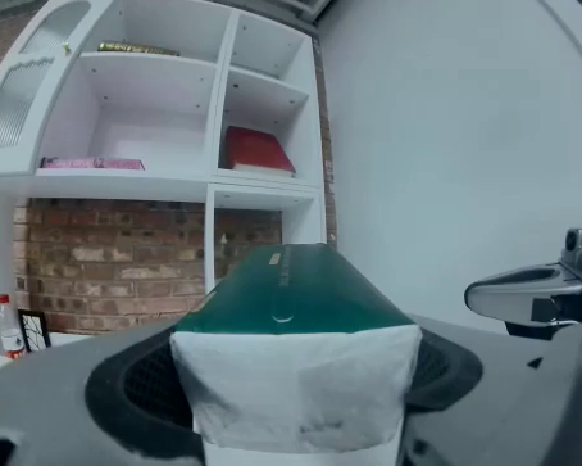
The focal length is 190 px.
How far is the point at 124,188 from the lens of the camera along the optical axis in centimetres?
37.4

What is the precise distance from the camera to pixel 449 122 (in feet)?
1.533

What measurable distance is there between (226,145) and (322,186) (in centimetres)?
31.4

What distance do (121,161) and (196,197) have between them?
228mm

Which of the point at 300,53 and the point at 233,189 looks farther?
the point at 300,53

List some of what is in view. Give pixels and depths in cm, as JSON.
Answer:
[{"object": "pack", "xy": [295, 293], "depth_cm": 7.5}]

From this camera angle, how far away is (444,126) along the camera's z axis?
1.590 feet

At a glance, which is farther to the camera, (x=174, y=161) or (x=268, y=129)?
(x=268, y=129)

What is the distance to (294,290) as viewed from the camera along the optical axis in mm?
77

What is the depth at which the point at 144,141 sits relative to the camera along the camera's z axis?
1.645 ft

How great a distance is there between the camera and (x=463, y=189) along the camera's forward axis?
461 millimetres

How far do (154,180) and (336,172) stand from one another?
80.5 centimetres

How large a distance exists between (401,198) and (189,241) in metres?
0.781

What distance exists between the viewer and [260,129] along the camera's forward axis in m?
0.683

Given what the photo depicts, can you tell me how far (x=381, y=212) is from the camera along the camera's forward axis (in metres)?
0.725

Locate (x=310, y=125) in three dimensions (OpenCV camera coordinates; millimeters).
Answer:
(59, -323, 528)

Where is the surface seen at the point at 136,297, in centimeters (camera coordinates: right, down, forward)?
(-51.9, 22.1, 54.0)

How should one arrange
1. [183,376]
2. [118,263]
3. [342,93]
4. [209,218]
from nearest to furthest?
[183,376]
[209,218]
[118,263]
[342,93]
